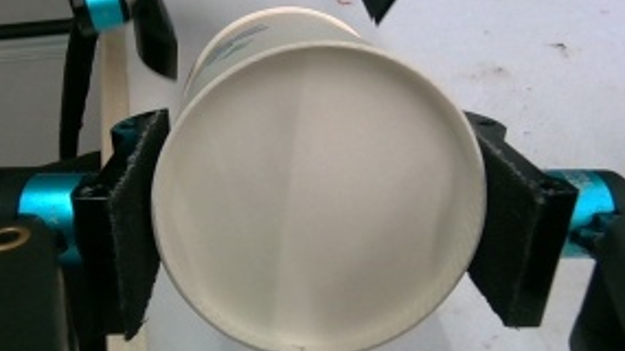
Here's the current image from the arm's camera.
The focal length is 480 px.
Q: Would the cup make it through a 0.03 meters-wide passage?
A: No
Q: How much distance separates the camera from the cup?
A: About 0.083 meters
